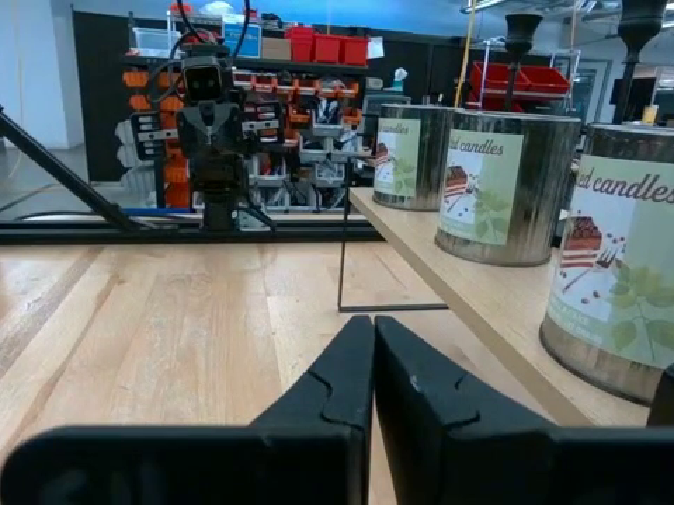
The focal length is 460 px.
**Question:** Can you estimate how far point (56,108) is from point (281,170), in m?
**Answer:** 2.60 m

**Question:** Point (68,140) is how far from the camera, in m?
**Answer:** 3.83 m

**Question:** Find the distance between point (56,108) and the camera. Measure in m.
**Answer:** 3.76 m

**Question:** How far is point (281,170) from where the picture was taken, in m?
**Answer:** 2.39 m

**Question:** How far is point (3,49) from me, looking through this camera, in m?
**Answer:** 3.62 m

